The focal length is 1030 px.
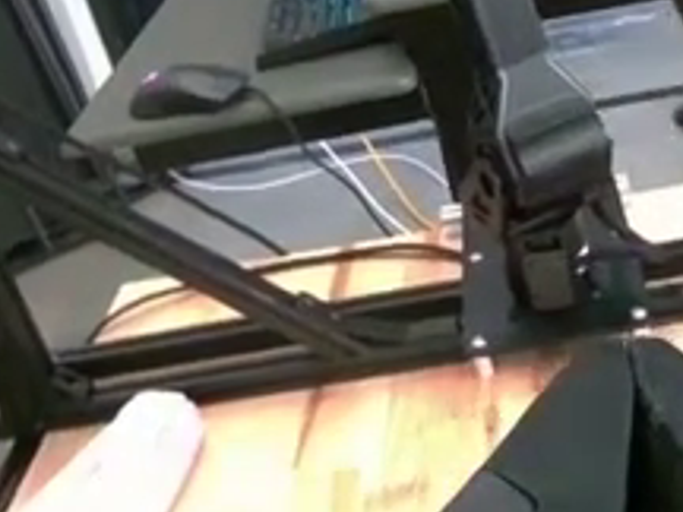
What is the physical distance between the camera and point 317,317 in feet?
2.292

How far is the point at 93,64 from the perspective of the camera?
3.535 metres

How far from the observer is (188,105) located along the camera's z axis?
3.367 ft

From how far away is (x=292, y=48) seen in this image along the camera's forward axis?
3.584 ft

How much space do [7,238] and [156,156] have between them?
34.5 cm

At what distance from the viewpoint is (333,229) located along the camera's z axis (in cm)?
240.5

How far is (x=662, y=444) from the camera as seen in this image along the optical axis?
0.262 feet

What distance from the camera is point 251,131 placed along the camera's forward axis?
102.4 cm

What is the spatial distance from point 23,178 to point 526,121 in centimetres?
30.2

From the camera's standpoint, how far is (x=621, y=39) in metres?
3.272

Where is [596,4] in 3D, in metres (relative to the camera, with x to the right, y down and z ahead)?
(0.245, -0.243, 0.952)

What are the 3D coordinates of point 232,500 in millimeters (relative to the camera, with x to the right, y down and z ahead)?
(-61, 145, 640)

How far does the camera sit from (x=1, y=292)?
70.1cm

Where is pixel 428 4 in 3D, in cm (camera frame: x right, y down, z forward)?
(8.6, -24.4, 98.5)

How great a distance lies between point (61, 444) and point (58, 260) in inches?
88.58
